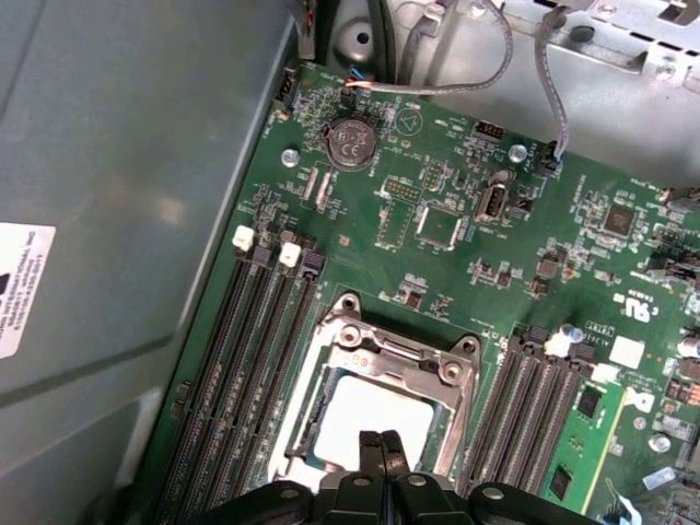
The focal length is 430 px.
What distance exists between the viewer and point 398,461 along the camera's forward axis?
0.410 feet

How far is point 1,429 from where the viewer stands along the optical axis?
0.099 metres

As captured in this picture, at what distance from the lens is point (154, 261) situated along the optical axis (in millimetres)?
145

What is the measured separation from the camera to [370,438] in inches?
5.54

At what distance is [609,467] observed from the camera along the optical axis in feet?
0.617

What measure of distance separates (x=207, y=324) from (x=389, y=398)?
3.41 inches

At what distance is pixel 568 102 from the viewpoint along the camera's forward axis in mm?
205

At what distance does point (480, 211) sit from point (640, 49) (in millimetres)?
114

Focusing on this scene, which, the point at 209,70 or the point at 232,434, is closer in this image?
the point at 209,70

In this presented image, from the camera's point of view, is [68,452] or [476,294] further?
[476,294]

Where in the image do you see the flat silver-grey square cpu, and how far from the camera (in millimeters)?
[365, 413], 182 millimeters

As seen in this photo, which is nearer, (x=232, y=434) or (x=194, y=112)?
(x=194, y=112)

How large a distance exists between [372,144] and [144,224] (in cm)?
9.9

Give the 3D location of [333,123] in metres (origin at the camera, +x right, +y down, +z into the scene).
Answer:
(-0.008, -0.063, 0.186)

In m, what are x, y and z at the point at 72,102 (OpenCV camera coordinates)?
(-0.056, -0.033, 0.086)

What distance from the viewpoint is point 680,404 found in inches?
7.38

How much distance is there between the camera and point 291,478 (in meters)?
0.183

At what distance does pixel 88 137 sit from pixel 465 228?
0.146m
